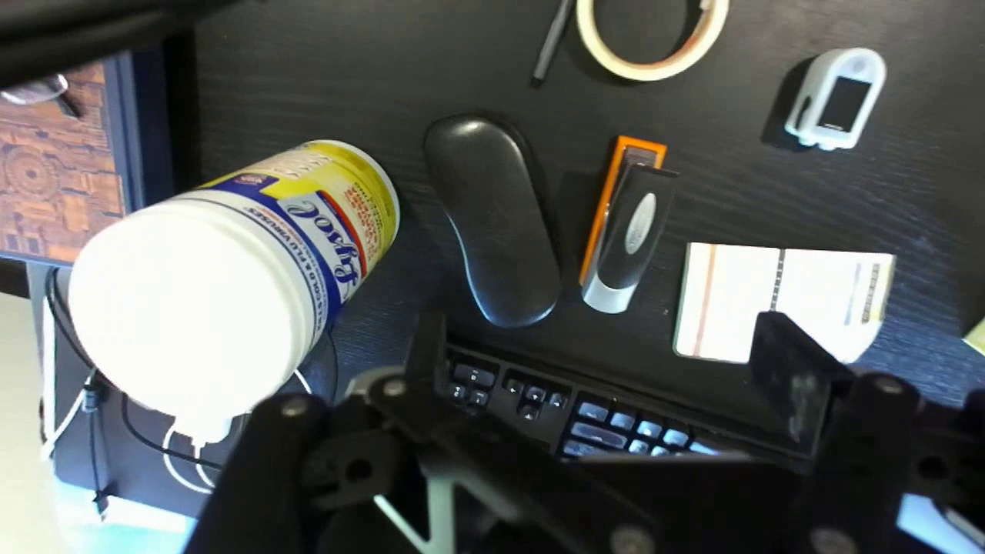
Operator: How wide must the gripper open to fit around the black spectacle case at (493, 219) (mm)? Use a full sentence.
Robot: The real width of the black spectacle case at (493, 219) is roughly 66 mm.
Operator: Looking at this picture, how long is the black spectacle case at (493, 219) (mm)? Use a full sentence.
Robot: The longest measurement of the black spectacle case at (493, 219) is around 160 mm.
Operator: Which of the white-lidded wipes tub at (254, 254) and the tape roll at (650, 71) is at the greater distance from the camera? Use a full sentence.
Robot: Between the white-lidded wipes tub at (254, 254) and the tape roll at (650, 71), the object deeper in the scene is the tape roll.
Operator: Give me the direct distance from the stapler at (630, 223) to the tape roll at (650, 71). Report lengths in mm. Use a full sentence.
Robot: The stapler at (630, 223) and the tape roll at (650, 71) are 106 mm apart.
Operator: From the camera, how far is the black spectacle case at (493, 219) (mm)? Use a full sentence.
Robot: The photo places the black spectacle case at (493, 219) at a depth of 401 mm.
